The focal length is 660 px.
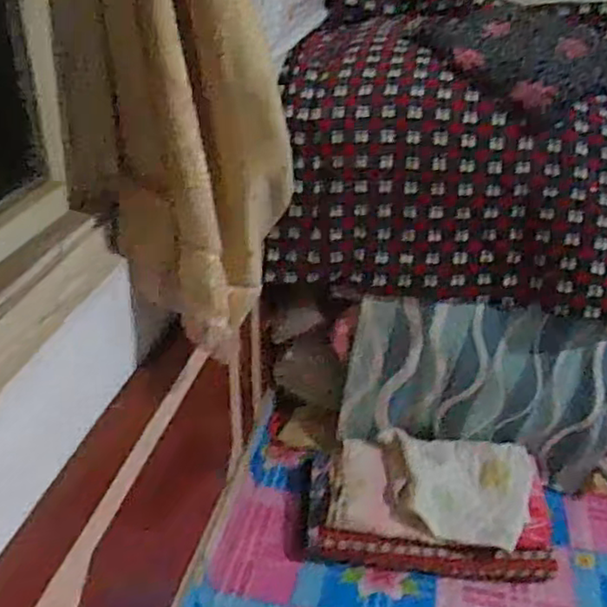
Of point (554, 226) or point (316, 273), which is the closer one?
point (554, 226)

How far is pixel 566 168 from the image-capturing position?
3.526 ft

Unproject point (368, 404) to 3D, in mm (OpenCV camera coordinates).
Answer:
(133, 203, 1328)

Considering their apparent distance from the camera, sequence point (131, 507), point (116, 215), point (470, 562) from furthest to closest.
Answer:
1. point (470, 562)
2. point (131, 507)
3. point (116, 215)

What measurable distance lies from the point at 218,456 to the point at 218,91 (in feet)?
2.497

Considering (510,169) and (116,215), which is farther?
(510,169)

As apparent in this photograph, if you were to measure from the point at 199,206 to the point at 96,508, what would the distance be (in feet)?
1.184

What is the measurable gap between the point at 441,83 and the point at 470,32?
0.187 m

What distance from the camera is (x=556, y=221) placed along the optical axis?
108.4 cm

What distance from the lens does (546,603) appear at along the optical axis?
1.157m

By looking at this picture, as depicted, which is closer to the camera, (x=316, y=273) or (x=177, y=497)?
(x=177, y=497)

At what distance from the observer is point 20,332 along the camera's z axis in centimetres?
61.2

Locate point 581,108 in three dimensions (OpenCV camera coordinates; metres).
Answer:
(0.466, -0.326, 1.062)

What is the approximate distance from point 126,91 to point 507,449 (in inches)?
38.13

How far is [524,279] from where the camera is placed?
1.130 metres

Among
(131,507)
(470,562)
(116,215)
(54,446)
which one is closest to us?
(54,446)

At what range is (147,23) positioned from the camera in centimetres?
62.1

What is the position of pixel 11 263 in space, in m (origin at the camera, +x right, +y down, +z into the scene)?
(-0.272, -0.038, 0.631)

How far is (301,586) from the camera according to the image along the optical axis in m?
1.197

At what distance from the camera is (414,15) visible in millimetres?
1351

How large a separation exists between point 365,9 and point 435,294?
684 millimetres

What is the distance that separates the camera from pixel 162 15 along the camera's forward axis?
0.612m

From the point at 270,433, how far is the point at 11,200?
90.8cm
